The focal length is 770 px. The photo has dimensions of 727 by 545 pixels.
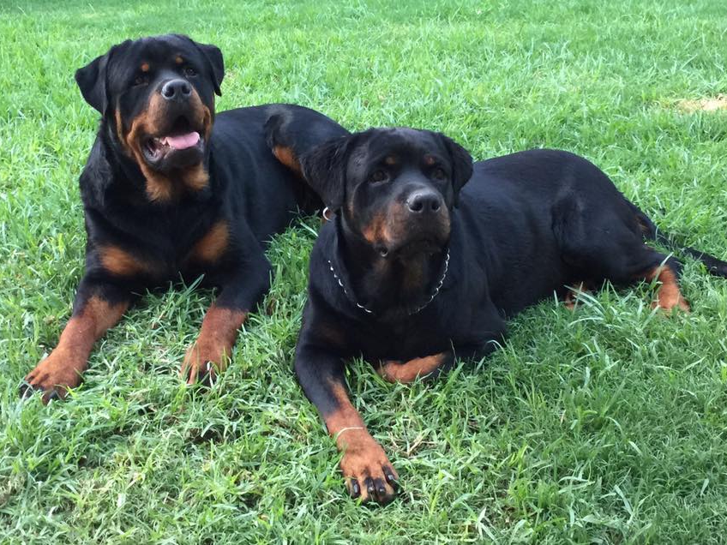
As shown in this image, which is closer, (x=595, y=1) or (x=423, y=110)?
(x=423, y=110)

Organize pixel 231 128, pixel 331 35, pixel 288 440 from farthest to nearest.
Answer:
pixel 331 35 > pixel 231 128 > pixel 288 440

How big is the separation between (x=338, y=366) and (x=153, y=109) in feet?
4.30

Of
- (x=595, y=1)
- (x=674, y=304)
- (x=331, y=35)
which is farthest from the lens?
(x=595, y=1)

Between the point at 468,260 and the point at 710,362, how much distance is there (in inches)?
39.4

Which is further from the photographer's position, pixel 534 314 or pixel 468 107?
pixel 468 107

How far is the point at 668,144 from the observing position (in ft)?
16.3

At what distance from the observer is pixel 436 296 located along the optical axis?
9.91ft

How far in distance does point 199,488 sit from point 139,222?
1449 millimetres

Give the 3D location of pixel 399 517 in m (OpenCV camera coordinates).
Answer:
(0.11, 0.73, 2.31)

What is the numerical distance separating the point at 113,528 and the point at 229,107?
398 cm

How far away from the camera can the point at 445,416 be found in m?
2.74

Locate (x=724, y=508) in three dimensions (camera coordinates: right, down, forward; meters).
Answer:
(1.05, 0.68, 2.23)

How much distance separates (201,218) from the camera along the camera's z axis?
3.56 meters

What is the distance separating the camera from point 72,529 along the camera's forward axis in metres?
2.24

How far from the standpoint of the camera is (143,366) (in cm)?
306

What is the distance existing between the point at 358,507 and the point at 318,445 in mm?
315

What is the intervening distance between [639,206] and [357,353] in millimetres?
2024

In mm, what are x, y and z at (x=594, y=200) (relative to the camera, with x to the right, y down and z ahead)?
(1095, -343, 3656)

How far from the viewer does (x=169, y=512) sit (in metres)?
2.31

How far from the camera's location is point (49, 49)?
6.87 metres

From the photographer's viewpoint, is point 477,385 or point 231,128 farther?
point 231,128

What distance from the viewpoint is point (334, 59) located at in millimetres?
6615
